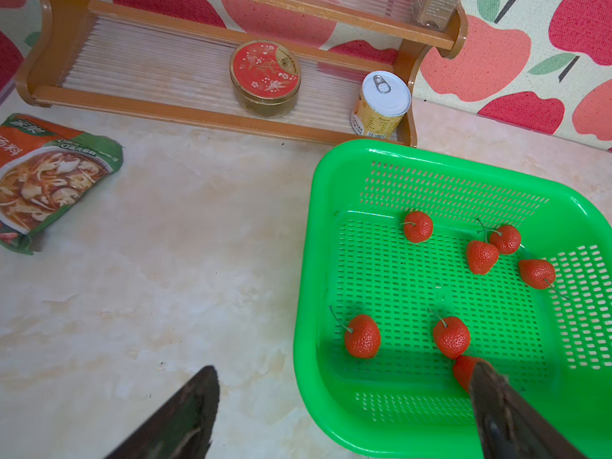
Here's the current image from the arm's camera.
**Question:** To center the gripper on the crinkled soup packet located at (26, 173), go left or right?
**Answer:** Left

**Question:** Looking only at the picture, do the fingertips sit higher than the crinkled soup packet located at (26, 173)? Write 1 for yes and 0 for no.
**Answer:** 0

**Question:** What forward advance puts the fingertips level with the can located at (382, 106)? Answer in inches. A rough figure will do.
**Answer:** 14 in

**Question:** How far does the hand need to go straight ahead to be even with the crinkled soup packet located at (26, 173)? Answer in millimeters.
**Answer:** 211 mm

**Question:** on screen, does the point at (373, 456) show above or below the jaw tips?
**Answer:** Below

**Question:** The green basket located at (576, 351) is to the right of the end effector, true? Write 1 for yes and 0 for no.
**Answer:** 1

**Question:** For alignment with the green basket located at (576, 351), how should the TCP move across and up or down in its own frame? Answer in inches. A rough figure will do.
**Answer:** Right: 11 in; down: 8 in

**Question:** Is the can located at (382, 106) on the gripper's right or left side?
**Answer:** Right

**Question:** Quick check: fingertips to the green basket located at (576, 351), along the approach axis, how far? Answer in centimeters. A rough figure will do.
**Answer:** 17 cm

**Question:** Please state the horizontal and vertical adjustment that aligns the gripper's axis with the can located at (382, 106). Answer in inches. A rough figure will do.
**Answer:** Right: 2 in; up: 2 in

